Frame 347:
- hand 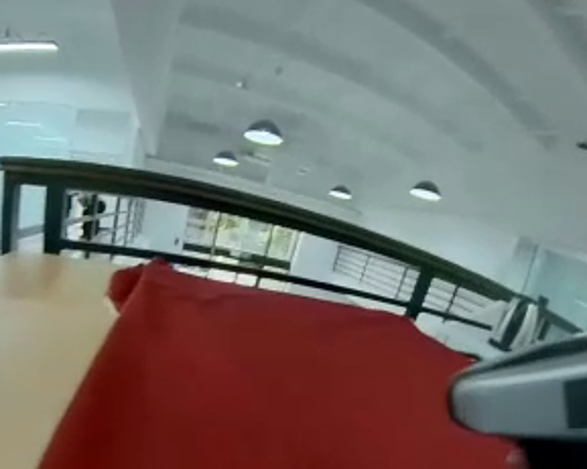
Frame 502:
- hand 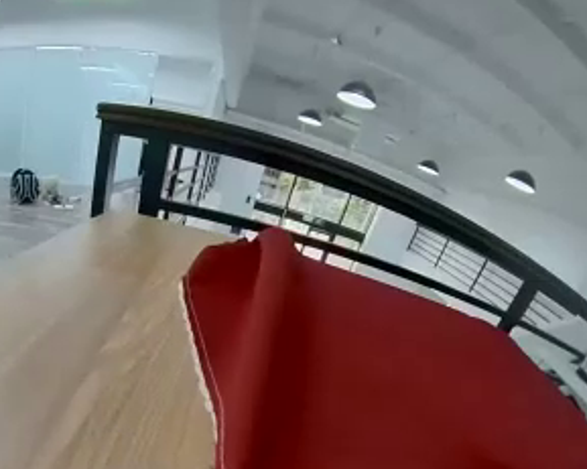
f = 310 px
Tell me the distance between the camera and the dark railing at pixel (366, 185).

approx. 0.91 m

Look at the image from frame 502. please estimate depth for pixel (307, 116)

approx. 6.67 m

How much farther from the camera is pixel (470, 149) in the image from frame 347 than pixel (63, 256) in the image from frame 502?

5.50 m

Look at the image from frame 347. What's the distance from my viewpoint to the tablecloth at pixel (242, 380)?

approx. 0.33 m

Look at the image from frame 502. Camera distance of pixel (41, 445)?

approx. 0.12 m

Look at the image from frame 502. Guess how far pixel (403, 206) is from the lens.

approx. 0.96 m

